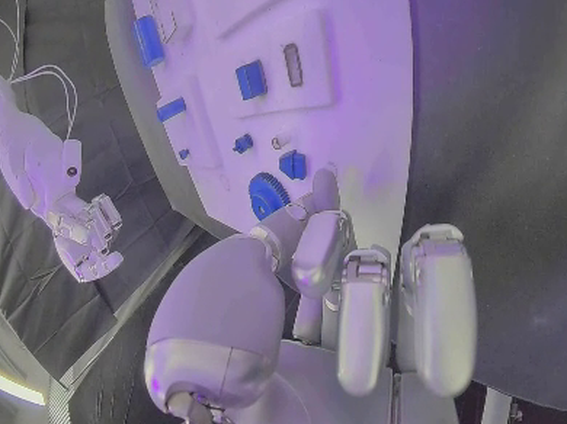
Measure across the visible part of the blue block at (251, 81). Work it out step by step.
Physical size ~ 2.1 cm
Opposite edges: (247, 63), (255, 94)
Size in the image = sqrt((255 - 247)**2 + (94 - 63)**2) = 32 px
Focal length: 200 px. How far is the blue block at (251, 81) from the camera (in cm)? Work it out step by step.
Depth = focal length * physical size / size in the image = 200 * 2.1 / 32 = 13.1 cm
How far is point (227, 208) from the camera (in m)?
0.332
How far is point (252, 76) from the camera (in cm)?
13.4
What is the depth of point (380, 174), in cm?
13.3
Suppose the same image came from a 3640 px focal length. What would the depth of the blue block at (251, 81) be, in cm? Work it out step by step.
Depth = focal length * physical size / size in the image = 3640 * 2.1 / 32 = 238.9 cm
